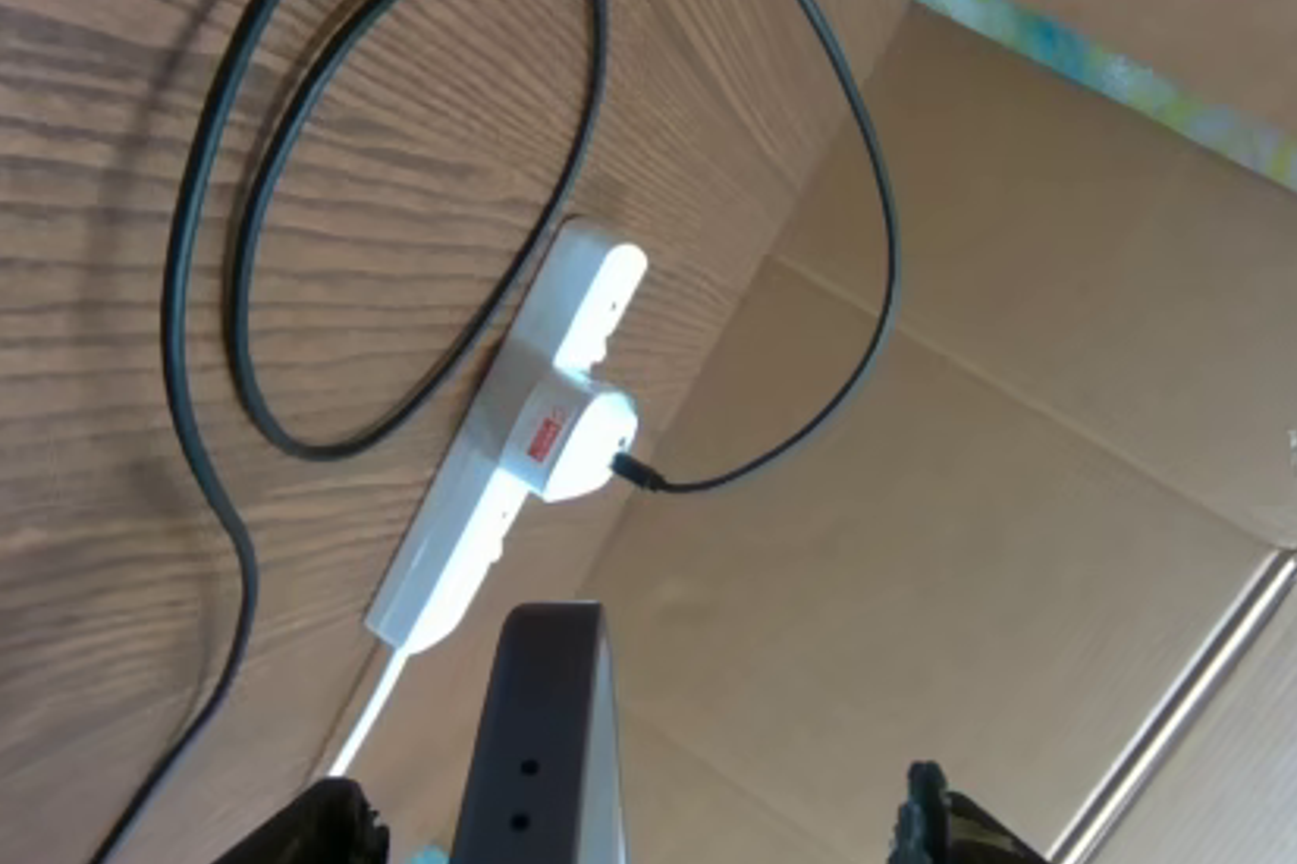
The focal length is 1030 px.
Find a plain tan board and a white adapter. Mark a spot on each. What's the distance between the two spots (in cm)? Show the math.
Plain tan board: pixel (1157, 293), depth ≈ 71.2 cm
White adapter: pixel (548, 425), depth ≈ 40.8 cm
Difference across the image ≈ 40.9 cm
Depth difference = 71.2 − 40.8 = 30.4 cm
Total distance = √(difference across the image² + depth difference²) = √(40.9² + 30.4²) = 51.0 cm
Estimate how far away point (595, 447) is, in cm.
42.4
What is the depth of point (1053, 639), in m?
0.752
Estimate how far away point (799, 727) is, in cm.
80.9
